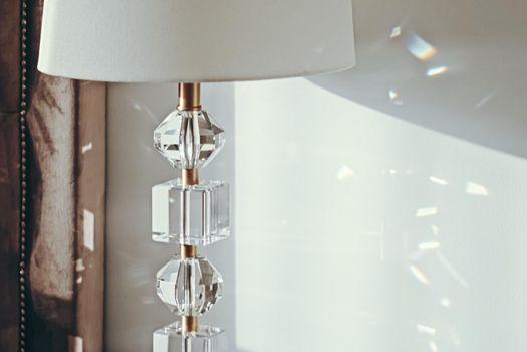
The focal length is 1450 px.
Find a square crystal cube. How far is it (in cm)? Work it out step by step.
Position in the image: (190, 212)
Opposite edges: (152, 214), (228, 210)
Size in pixels = √((228 − 152)² + (214 − 210)²) = 76 px
Physical size ≈ 8.9 cm
Distance from the camera = focal length × physical size ÷ size in pixels = 1450 × 8.9 ÷ 76 = 169.8 cm
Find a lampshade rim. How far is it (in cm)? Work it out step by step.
Position in the image: (200, 78)
Opposite edges: (43, 72), (353, 63)
Size in pixels = √((353 − 43)² + (72 − 63)²) = 310 px
Physical size ≈ 31.9 cm
Distance from the camera = focal length × physical size ÷ size in pixels = 1450 × 31.9 ÷ 310 = 149.2 cm
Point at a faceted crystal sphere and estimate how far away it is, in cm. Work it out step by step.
Position in the image: (189, 139)
Opposite edges: (154, 139), (224, 139)
Size in pixels = 224 − 154 = 70 px
Physical size ≈ 8.1 cm
Distance from the camera = focal length × physical size ÷ size in pixels = 1450 × 8.1 ÷ 70 = 167.8 cm
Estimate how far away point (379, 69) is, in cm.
178.7
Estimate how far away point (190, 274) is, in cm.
172.1
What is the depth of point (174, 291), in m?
1.719
